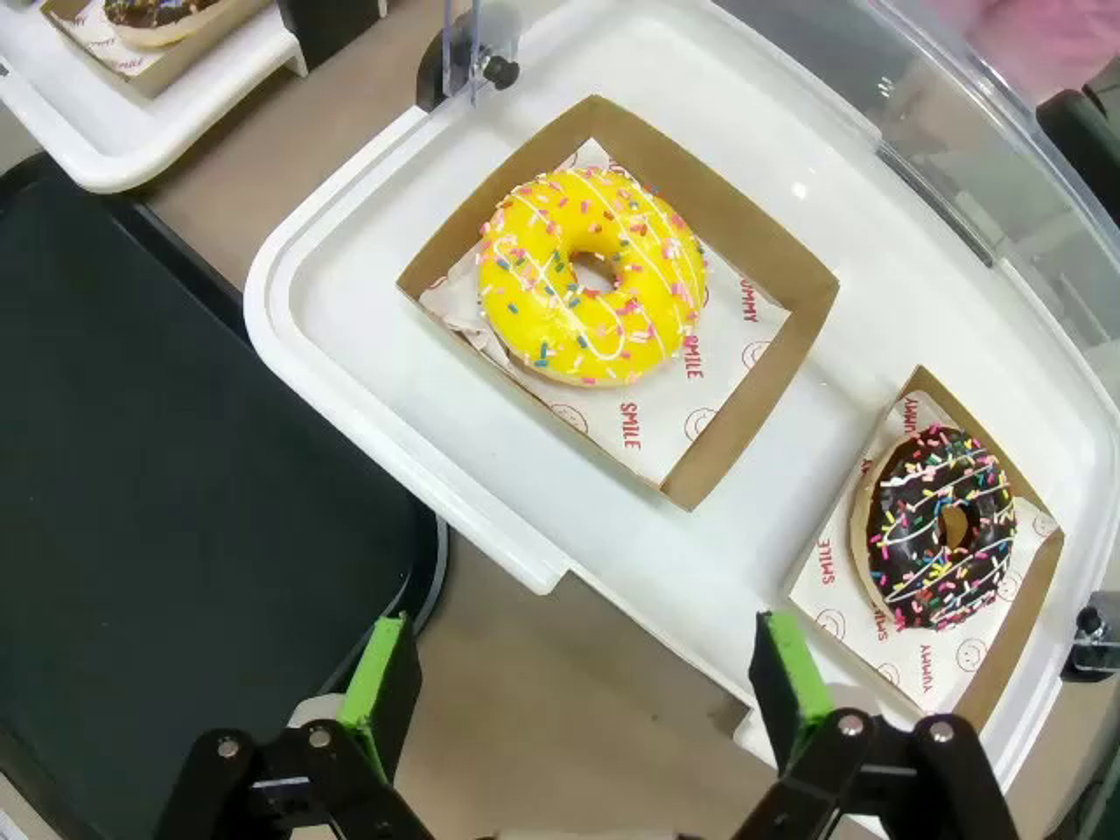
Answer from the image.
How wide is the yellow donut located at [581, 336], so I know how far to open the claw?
Roughly 9.0 cm.
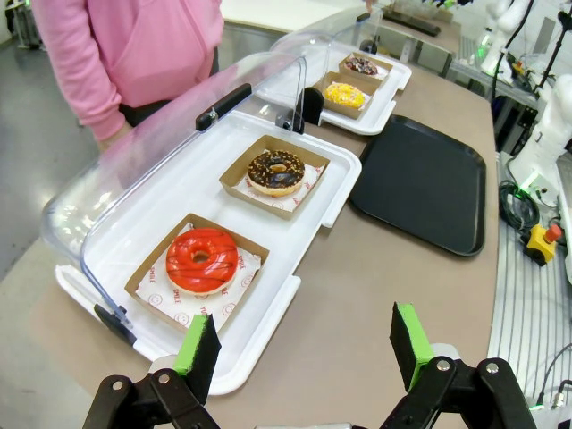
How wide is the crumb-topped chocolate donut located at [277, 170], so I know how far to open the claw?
Roughly 9.1 cm.
